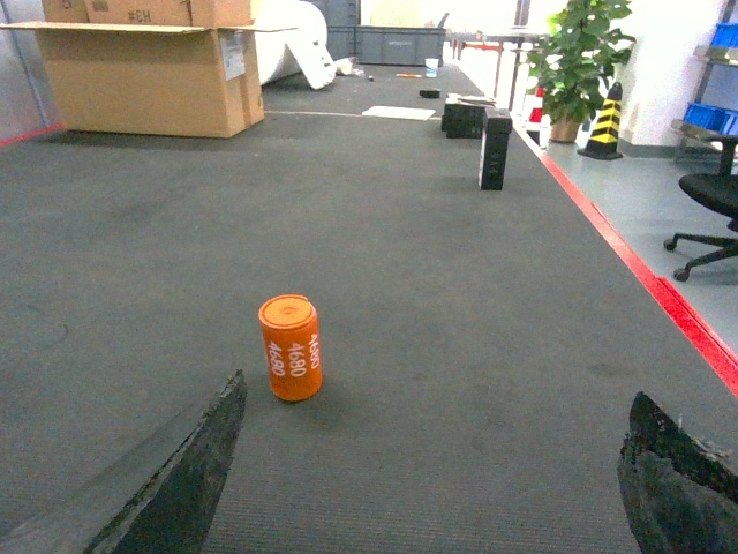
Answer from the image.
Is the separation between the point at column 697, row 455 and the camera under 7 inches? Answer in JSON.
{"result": true}
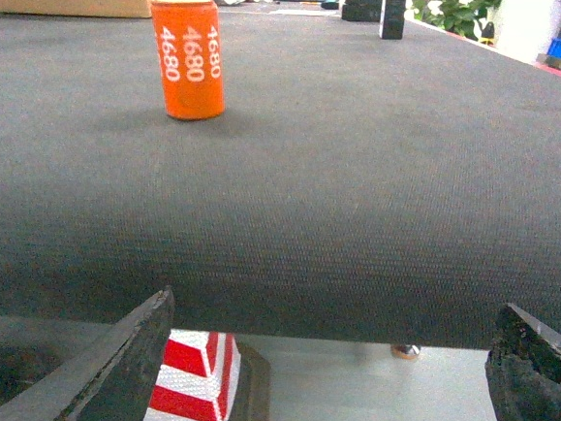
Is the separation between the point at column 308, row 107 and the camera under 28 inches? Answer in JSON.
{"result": true}
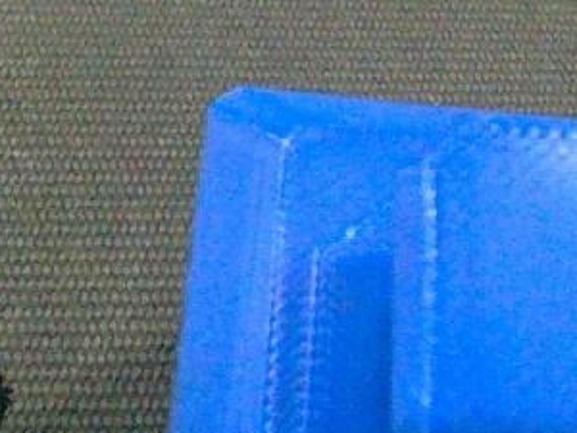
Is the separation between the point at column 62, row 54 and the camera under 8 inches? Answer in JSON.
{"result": true}
